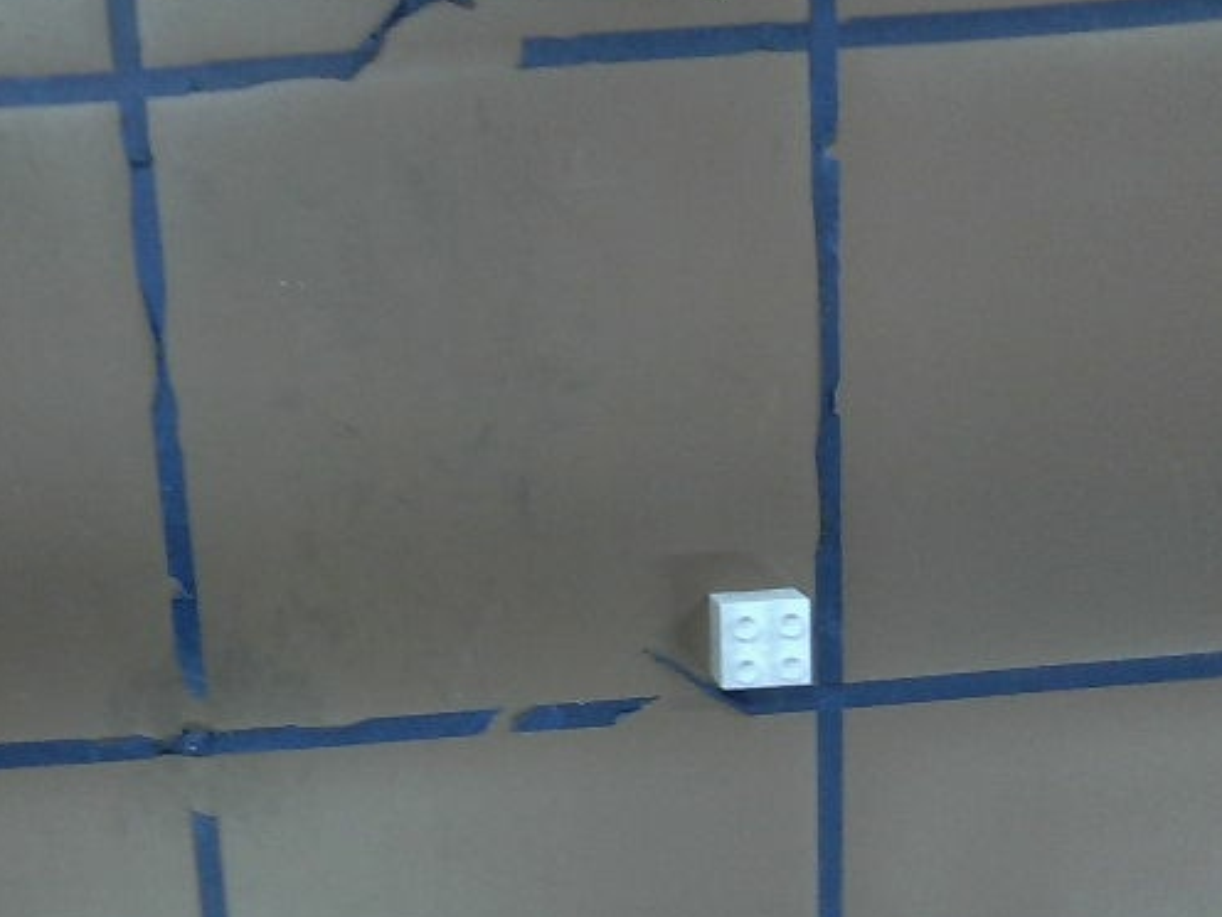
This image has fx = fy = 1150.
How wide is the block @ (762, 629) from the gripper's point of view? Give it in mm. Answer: about 36 mm
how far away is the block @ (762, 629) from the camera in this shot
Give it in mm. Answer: about 407 mm
